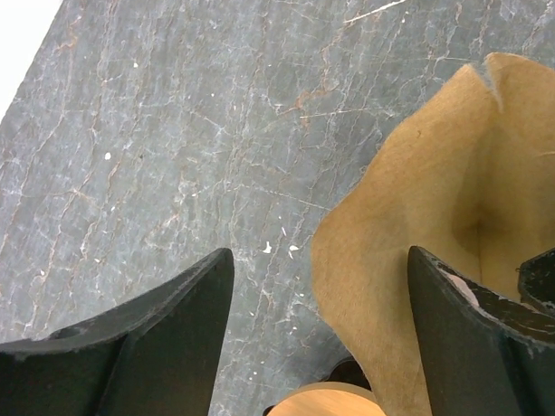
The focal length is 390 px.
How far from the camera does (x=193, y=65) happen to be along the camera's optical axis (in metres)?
0.39

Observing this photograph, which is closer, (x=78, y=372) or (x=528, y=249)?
(x=78, y=372)

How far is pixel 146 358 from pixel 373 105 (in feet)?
0.95

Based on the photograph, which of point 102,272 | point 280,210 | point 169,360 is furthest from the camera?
point 102,272

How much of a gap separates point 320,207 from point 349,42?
0.14m

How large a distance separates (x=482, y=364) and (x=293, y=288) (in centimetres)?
28.2

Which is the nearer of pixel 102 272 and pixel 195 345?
pixel 195 345

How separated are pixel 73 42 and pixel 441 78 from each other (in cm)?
38.4

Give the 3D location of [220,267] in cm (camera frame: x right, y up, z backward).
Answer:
(-1.8, -1.9, -13.2)

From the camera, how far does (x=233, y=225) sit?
375 millimetres

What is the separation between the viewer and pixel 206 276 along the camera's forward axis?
116mm

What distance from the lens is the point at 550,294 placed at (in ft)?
0.35

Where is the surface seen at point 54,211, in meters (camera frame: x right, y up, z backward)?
(-0.243, -0.003, -0.461)

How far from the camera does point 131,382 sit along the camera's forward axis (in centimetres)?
7.3

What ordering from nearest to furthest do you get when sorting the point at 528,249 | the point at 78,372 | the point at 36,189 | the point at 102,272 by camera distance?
the point at 78,372 → the point at 528,249 → the point at 102,272 → the point at 36,189

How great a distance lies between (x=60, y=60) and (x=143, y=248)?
0.23m

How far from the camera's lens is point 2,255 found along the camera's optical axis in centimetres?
49.3

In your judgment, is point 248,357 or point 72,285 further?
point 72,285

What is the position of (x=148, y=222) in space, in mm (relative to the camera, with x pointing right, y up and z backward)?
(-128, -15, -413)

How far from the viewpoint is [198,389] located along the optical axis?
0.11 m

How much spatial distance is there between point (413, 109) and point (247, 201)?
16.7 centimetres

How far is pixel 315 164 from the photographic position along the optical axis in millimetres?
343

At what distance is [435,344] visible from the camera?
0.351 ft
